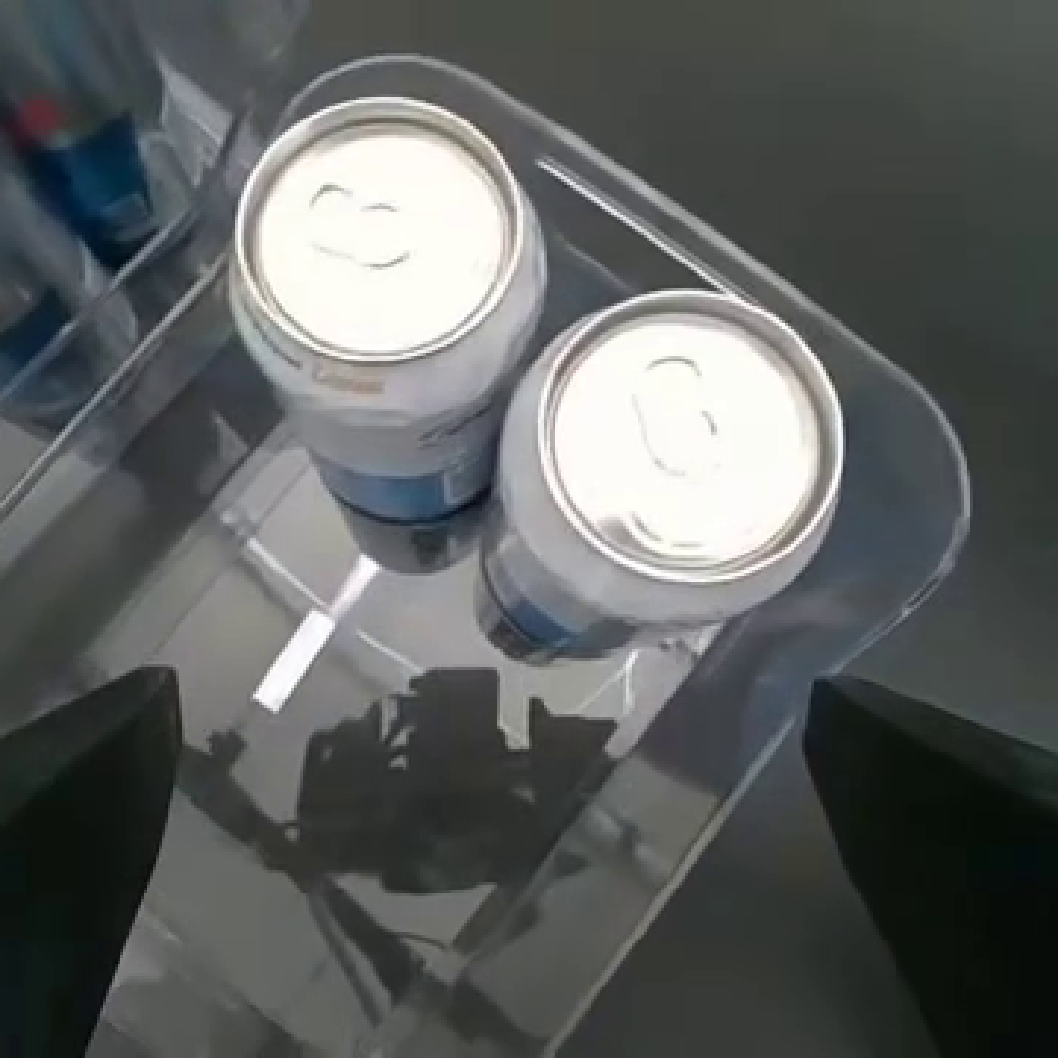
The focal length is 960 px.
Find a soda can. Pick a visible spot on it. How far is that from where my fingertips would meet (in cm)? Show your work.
Where the fingertips would meet: pixel (498, 696), depth ≈ 10.9 cm
Soda can: pixel (386, 292), depth ≈ 18.1 cm
Ahead = object depth - fingertip depth = 18.1 - 10.9 = 7.2 cm
Right of the fingertips ≈ -1.4 cm
Down from the fingertips ≈ -6.4 cm
Straight-line distance = sqrt(ahead^2 + right^2 + down^2) = sqrt(7.2^2 + (-1.4)^2 + (-6.4)^2) = 9.7 cm
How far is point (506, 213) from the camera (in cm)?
18.4
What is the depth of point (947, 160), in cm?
32.2
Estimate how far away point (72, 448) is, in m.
0.309
